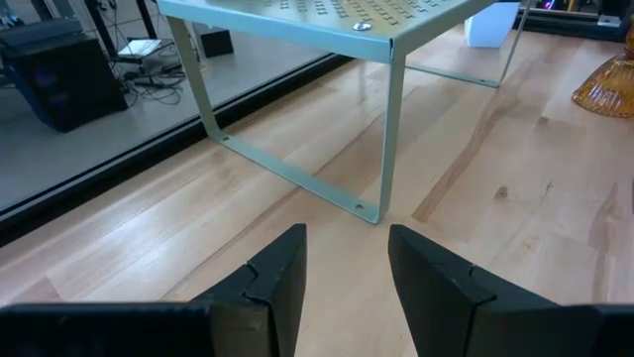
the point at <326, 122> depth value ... 36.0 centimeters
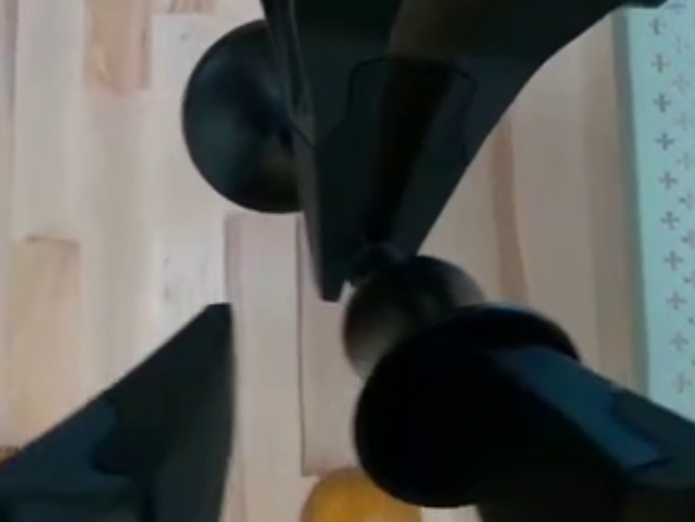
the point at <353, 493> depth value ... 39.2 centimeters
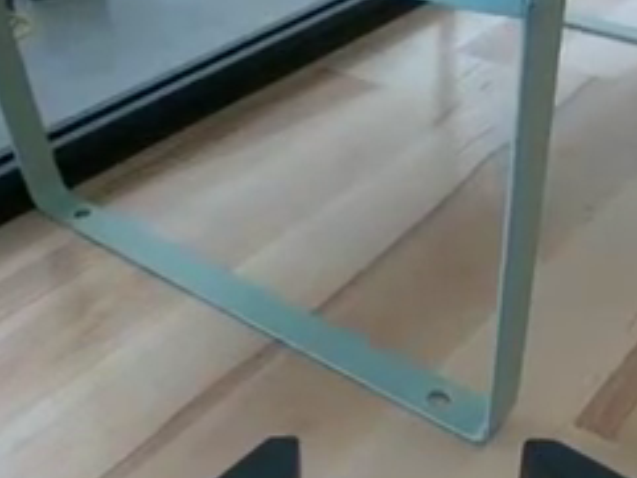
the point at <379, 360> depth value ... 26.6 centimeters
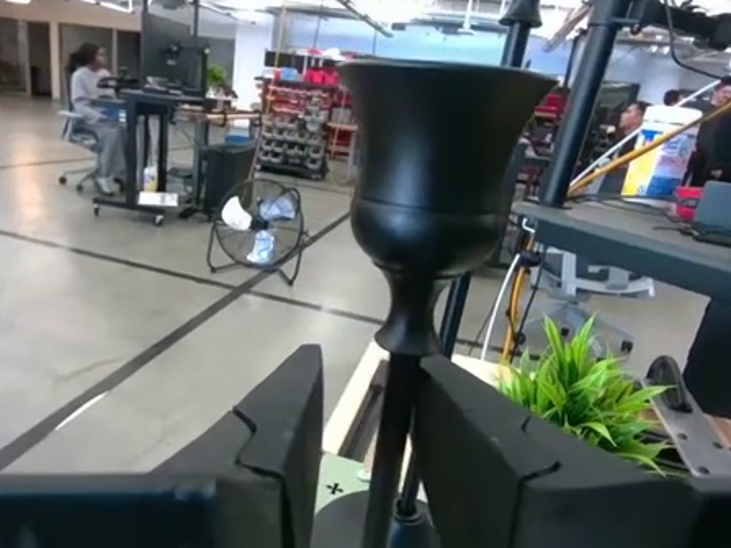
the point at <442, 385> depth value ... 8.6 centimeters
